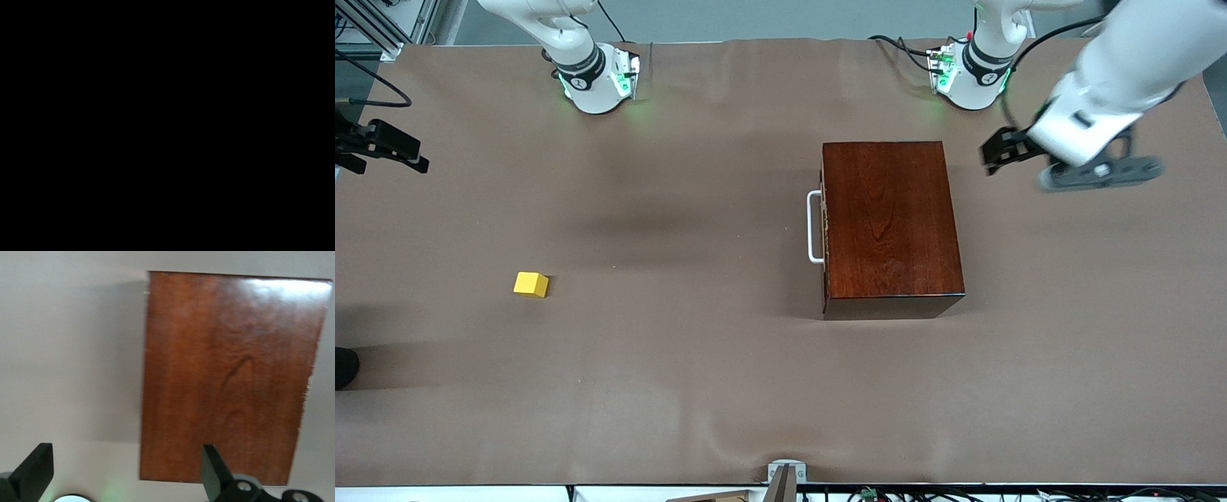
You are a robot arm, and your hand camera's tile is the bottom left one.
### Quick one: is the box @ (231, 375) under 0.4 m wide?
Yes.

